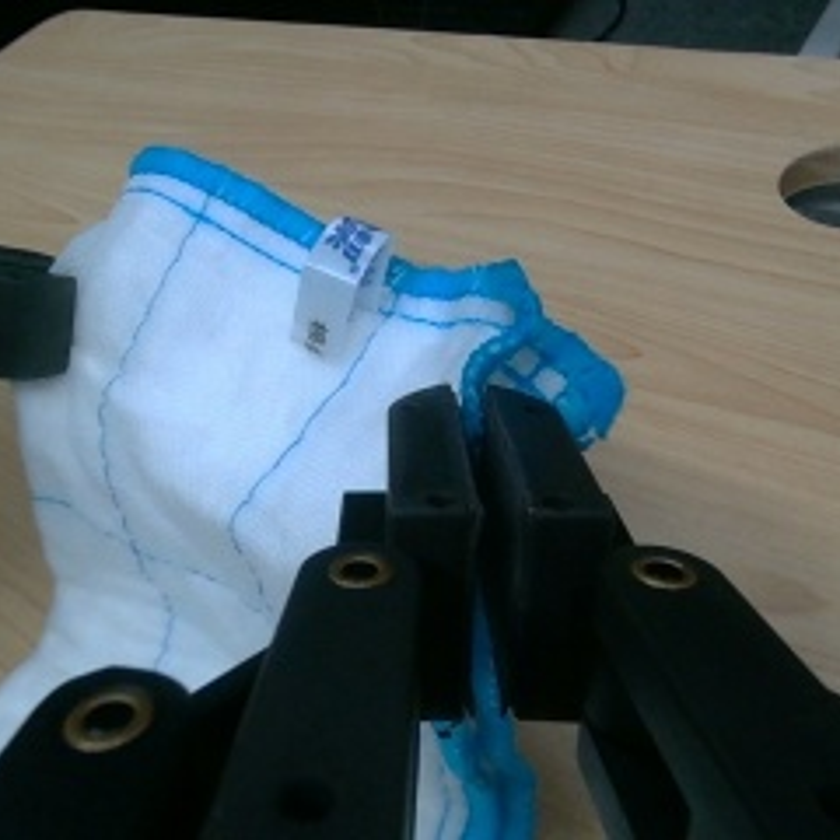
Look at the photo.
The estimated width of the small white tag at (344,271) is 1.0cm.
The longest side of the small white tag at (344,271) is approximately 2.2cm.
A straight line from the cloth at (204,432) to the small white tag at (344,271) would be 4.4cm long.
